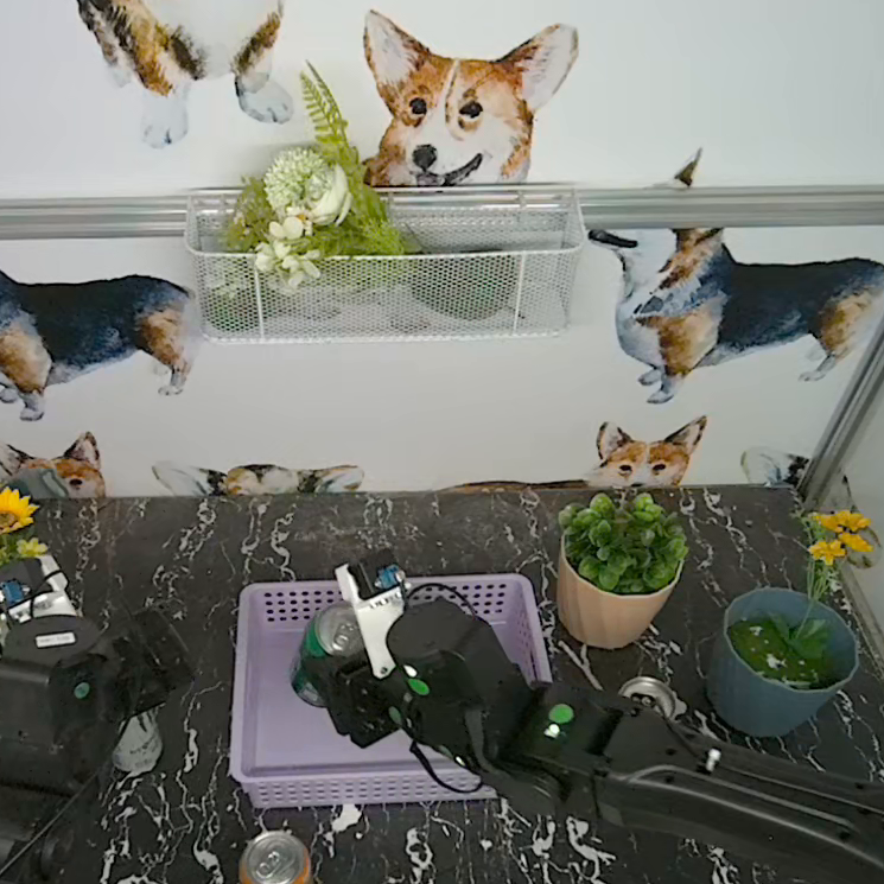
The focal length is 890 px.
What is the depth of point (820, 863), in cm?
47.8
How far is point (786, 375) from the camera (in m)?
1.140
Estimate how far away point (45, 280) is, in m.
1.023
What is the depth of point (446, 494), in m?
1.260
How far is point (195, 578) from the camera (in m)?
1.156
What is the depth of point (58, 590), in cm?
65.4
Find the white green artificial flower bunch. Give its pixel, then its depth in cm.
(282, 243), 81.2 cm
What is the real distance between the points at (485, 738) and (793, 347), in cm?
79.8
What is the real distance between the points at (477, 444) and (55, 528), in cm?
59.3
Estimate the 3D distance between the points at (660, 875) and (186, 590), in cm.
64.7
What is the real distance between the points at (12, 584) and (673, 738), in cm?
45.5
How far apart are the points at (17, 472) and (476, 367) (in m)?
0.645
